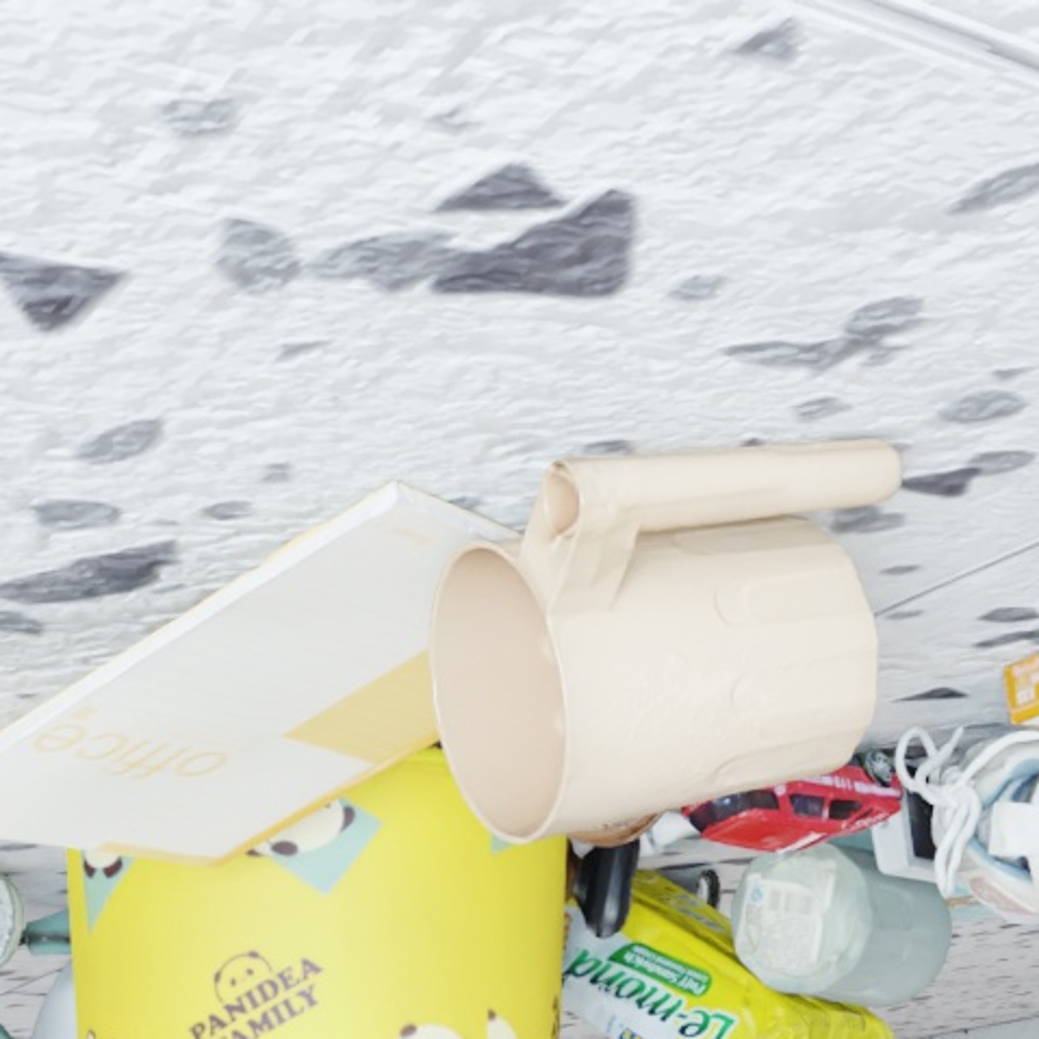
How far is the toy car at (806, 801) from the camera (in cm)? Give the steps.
Edge pixels: (698, 839), (894, 778)
True size ≈ 9.4 cm
Size in the image = √((894 − 698)² + (839 − 778)²) = 205 px
Focal length ≈ 1990 px
Depth = focal length × true size ÷ size in the image = 1990 × 9.4 ÷ 205 = 91.2 cm
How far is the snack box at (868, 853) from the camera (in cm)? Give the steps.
Edge pixels: (846, 835), (985, 926)
True size ≈ 10.0 cm
Size in the image = √((985 − 846)² + (926 − 835)²) = 166 px
Depth = focal length × true size ÷ size in the image = 1990 × 10.0 ÷ 166 = 119.9 cm
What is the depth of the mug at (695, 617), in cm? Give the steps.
Edge pixels: (429, 641), (878, 641)
True size ≈ 12.5 cm
Size in the image = 878 − 429 = 449 px
Depth = focal length × true size ÷ size in the image = 1990 × 12.5 ÷ 449 = 55.4 cm
